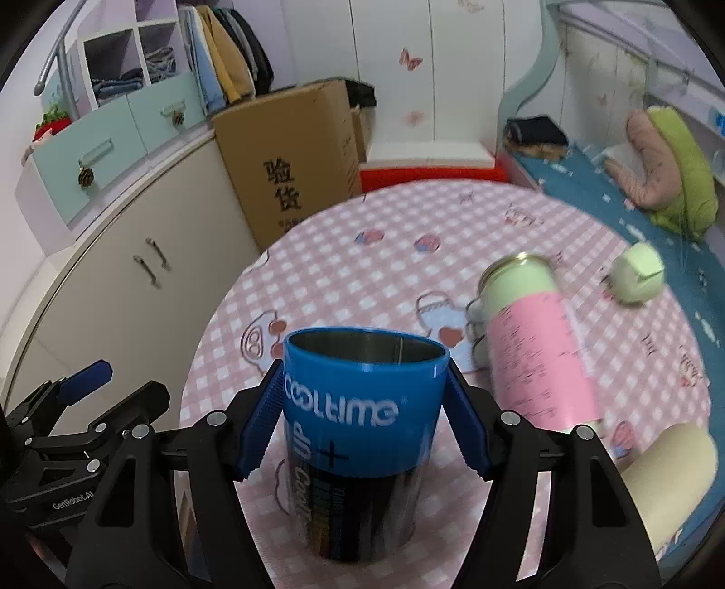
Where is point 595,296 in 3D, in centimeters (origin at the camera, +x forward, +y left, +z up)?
(21.4, -24.1, -0.4)

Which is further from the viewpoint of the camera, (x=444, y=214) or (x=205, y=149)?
(x=205, y=149)

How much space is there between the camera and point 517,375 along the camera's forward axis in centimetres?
13.1

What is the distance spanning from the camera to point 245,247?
111.7cm

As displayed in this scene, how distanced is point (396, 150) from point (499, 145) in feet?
2.030

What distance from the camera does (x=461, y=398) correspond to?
0.280 feet

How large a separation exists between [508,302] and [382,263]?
0.147 m

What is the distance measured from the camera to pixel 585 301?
21.3 cm

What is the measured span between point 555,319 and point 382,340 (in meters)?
0.106

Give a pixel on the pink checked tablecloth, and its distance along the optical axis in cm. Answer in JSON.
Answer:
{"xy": [363, 271], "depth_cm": 28.0}

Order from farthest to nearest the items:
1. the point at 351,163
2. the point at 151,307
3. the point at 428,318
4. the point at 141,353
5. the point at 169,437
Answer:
the point at 351,163, the point at 151,307, the point at 141,353, the point at 428,318, the point at 169,437

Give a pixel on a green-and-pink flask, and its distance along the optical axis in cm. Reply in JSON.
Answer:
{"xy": [539, 344], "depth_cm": 12.9}

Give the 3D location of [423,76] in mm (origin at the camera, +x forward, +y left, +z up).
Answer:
(1127, -324, 1141)

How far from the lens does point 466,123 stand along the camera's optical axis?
4.247ft

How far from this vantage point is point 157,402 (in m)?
0.106

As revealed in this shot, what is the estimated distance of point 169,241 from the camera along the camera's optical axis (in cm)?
68.2

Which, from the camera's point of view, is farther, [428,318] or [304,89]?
[304,89]

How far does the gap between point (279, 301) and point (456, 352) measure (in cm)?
17.1

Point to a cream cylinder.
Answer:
[669,472]

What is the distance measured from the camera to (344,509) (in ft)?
0.260

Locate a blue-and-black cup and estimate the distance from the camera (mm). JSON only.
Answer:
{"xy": [363, 435], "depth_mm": 77}
